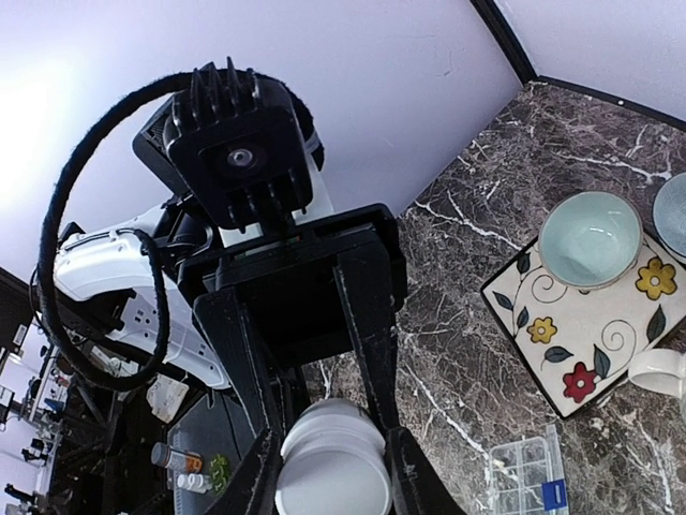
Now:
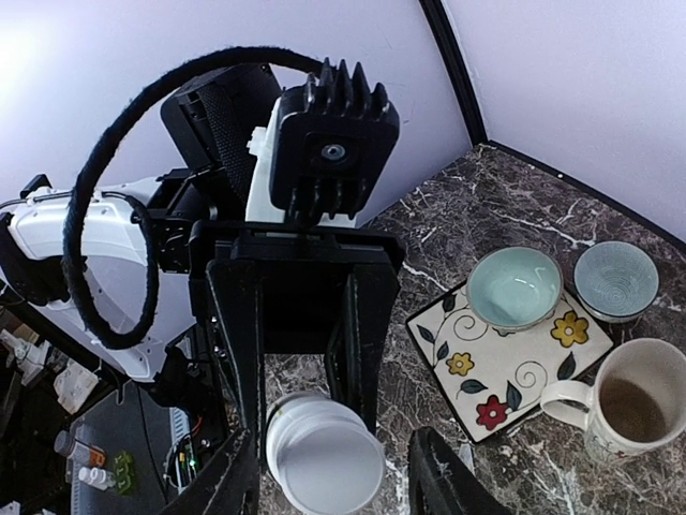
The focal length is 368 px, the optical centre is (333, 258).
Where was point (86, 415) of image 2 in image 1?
[181, 422]
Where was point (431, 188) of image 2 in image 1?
[487, 138]
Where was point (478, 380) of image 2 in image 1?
[563, 346]
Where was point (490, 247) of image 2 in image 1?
[559, 194]
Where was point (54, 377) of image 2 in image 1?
[146, 390]
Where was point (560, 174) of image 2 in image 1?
[620, 100]
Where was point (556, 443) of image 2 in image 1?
[650, 411]
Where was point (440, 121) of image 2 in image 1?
[482, 66]
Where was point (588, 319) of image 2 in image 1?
[675, 265]
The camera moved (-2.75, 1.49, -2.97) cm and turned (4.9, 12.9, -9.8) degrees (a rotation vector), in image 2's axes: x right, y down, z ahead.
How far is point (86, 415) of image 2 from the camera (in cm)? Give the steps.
In image 1: (181, 422)
Lens distortion: too large to triangulate
Estimated depth ≈ 72.8 cm
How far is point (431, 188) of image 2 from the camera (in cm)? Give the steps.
In image 1: (487, 138)
Lens distortion: too large to triangulate
Estimated depth ≈ 70.1 cm
